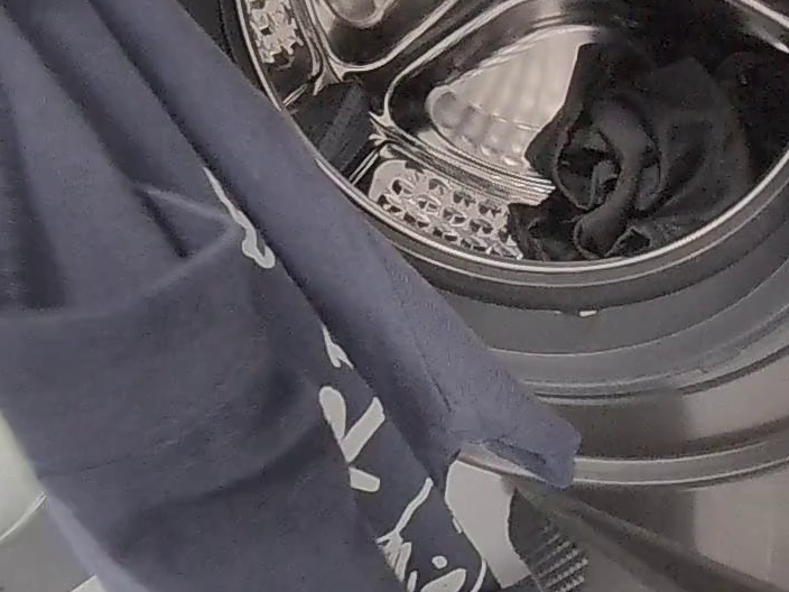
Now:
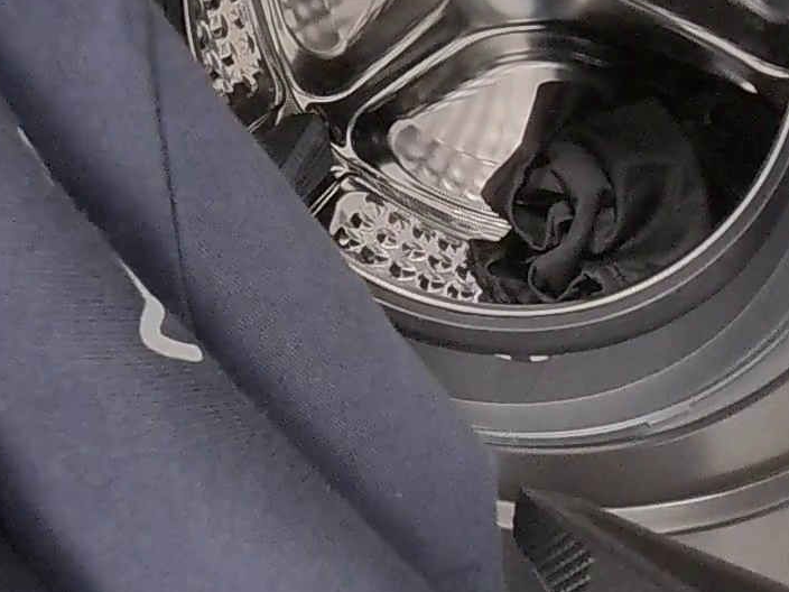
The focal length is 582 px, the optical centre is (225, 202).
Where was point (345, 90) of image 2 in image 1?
[382, 58]
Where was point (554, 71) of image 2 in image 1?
[590, 33]
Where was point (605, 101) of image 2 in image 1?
[644, 62]
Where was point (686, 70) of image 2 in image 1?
[721, 31]
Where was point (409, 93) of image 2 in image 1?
[446, 60]
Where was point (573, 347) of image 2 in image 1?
[620, 300]
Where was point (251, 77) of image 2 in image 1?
[289, 48]
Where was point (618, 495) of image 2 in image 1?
[661, 444]
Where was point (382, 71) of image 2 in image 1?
[419, 38]
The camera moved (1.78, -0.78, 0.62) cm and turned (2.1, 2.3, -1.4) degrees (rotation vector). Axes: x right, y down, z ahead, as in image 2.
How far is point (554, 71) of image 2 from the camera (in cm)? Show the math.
In image 1: (590, 33)
Lens distortion: too large to triangulate
Estimated depth: about 40.6 cm
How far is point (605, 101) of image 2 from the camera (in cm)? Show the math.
In image 1: (644, 62)
Lens distortion: too large to triangulate
Estimated depth: about 34.4 cm
